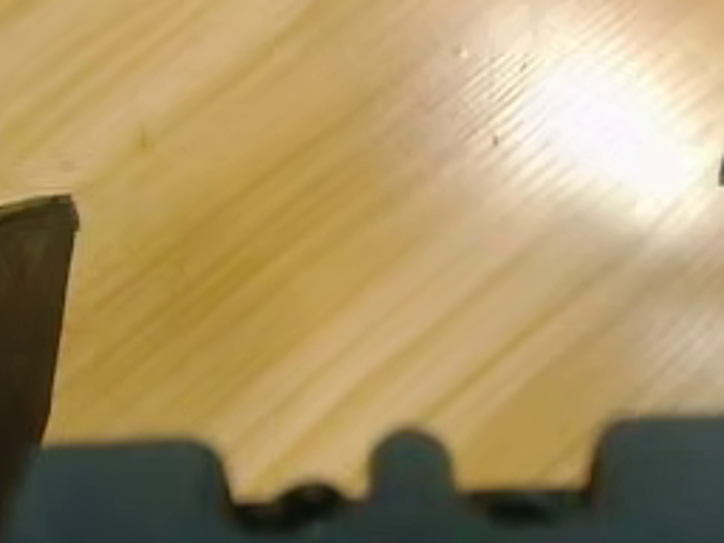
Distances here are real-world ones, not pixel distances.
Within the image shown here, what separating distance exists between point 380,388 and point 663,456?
20.0 cm

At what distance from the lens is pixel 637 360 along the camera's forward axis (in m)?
0.263

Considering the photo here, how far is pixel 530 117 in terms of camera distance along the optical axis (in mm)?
251

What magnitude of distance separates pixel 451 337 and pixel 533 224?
4.3 cm

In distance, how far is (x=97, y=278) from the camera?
238 millimetres

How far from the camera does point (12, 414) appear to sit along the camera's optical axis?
10.2 cm

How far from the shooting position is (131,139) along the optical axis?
0.236 metres

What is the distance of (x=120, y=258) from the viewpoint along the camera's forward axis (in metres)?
0.239

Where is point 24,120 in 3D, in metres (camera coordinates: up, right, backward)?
(0.042, -0.093, -0.232)

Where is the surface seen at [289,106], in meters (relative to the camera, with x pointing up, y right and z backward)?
(0.048, -0.021, -0.241)

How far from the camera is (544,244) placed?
0.838 ft

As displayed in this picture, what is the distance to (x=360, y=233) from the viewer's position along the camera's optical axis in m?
0.248

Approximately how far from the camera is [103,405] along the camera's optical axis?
0.242 meters

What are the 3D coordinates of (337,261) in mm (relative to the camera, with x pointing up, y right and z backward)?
(3, -7, -247)
